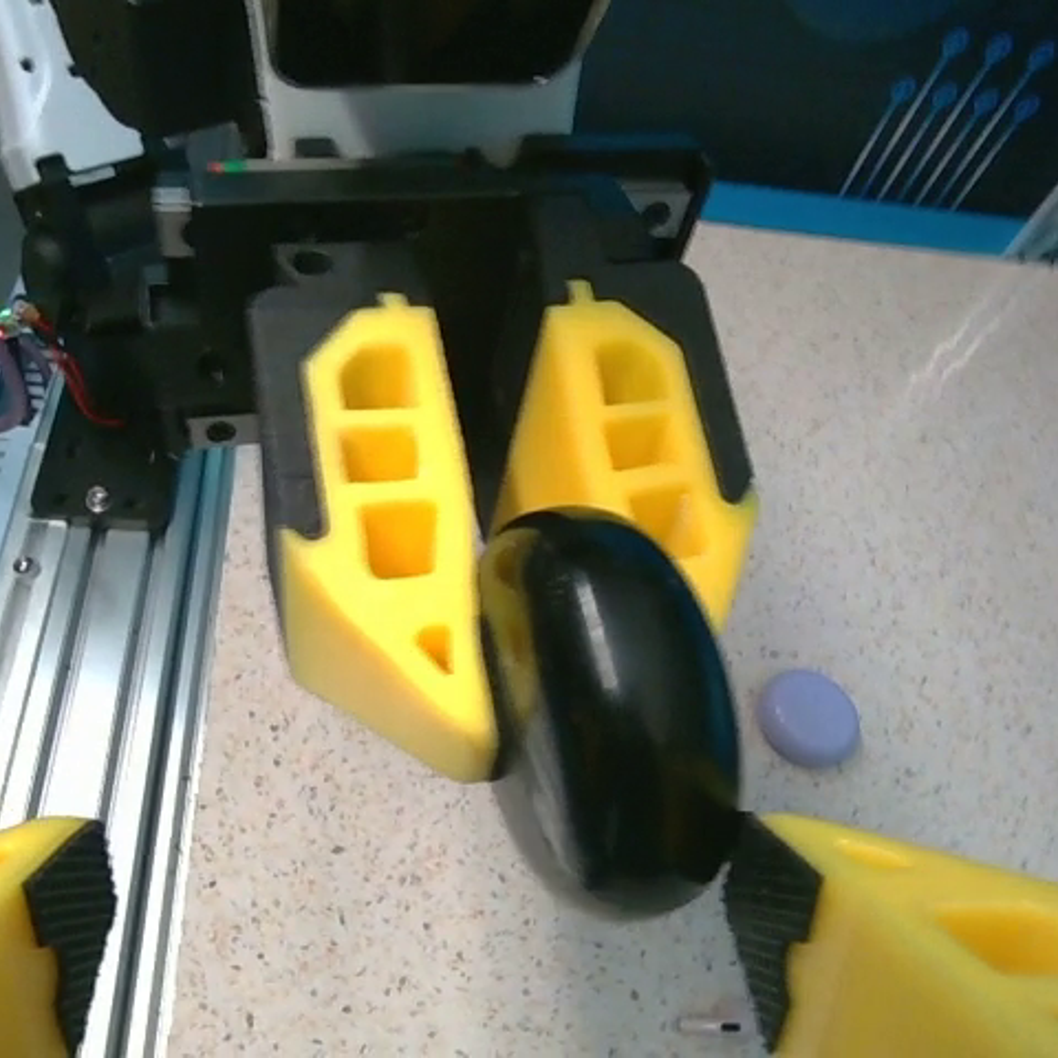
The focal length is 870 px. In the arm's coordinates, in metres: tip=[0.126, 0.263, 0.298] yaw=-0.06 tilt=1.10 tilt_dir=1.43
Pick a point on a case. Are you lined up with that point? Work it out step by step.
Case: pixel (616, 717)
Where the gripper would land if lowered straight down: below the image
Gap right in the image ~ 0.017 m
Gap up in the image ~ 0.010 m
Image right, in the arm's axes = (cos(yaw), sin(yaw)) = (cos(-0.06), sin(-0.06)) = (0.998, -0.060)
Image up, in the arm's axes = (-sin(yaw), cos(yaw)) = (0.060, 0.998)
Move = gap right * image right + gap up * image up = 0.017 * (0.998, -0.060) + 0.010 * (0.060, 0.998) = (0.018, 0.009) m
New position = tip + move = (0.126, 0.263) + (0.018, 0.009) = (0.144, 0.272) m
Length of the move = sqrt(0.018**2 + 0.009**2) = 0.02012 m
Lined up (within 0.02 m)? 0.02012 >= 0.02, so no
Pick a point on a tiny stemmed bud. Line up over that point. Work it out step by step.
Tiny stemmed bud: pixel (708, 1026)
Where the gripper would land if lowered straight down: below the image
Gap right in the image ~ 0.167 m
Gap up in the image ~ 0.019 m
Image right, in the arm's axes = (cos(yaw), sin(yaw)) = (cos(-0.06), sin(-0.06)) = (0.998, -0.060)
Image up, in the arm's axes = (-sin(yaw), cos(yaw)) = (0.060, 0.998)
Move = gap right * image right + gap up * image up = 0.167 * (0.998, -0.060) + 0.019 * (0.060, 0.998) = (0.168, 0.009) m
New position = tip + move = (0.126, 0.263) + (0.168, 0.009) = (0.294, 0.272) m
Length of the move = sqrt(0.168**2 + 0.009**2) = 0.168 m
Lined up before moving (within 0.02 m)? 0.168 >= 0.02, so no
